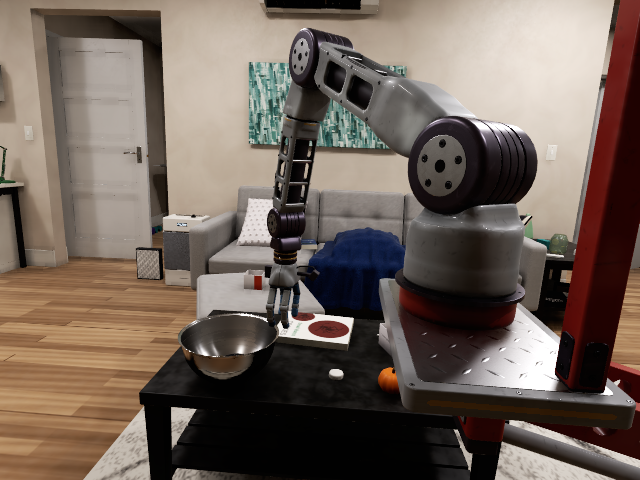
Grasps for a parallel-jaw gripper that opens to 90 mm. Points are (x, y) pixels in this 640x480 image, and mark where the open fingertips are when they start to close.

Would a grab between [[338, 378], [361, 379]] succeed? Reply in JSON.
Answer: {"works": false, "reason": "finger_hits_object"}

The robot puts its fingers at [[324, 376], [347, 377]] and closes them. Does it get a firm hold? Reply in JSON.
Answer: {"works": true}

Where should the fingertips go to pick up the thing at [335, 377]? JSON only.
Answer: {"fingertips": [[325, 376], [347, 377]]}

